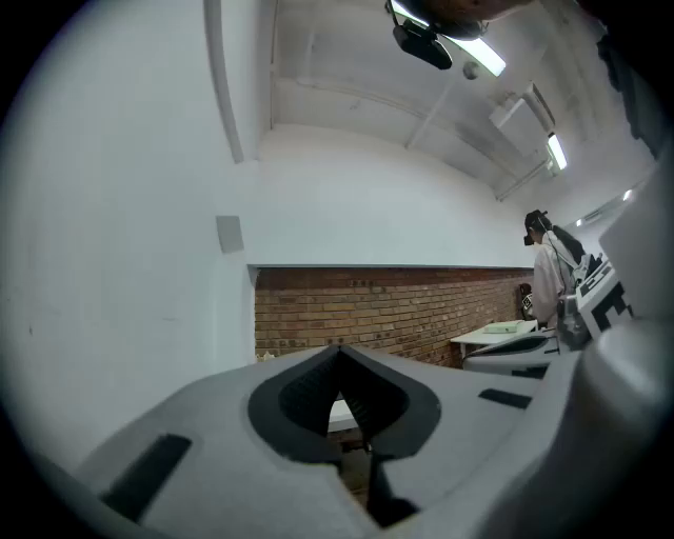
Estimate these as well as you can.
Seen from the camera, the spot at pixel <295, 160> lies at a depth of 4.1 feet.
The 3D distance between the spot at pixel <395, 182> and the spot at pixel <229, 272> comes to 5.3 feet.
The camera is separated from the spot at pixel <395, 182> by 4.7 feet.
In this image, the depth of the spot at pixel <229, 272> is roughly 2.7 feet.
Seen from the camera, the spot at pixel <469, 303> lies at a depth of 4.6 feet.
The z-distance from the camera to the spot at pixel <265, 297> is 3.4 feet.
